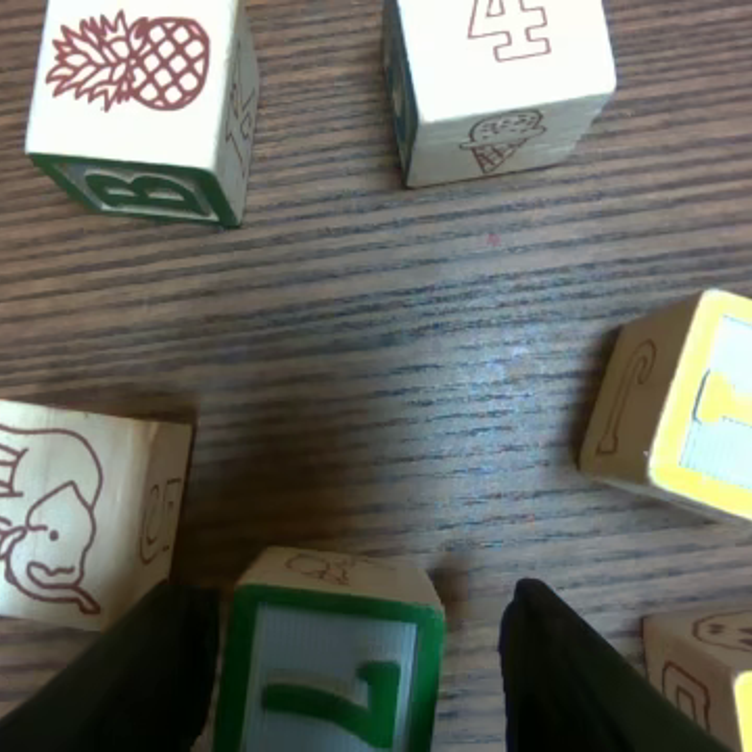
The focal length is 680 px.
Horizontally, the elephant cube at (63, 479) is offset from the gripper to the left.
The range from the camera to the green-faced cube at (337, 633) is nine centimetres.
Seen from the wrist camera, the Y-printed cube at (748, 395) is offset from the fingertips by six centimetres right.
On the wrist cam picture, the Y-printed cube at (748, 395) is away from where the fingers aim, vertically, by three centimetres up.
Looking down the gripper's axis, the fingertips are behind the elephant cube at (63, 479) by one centimetre.
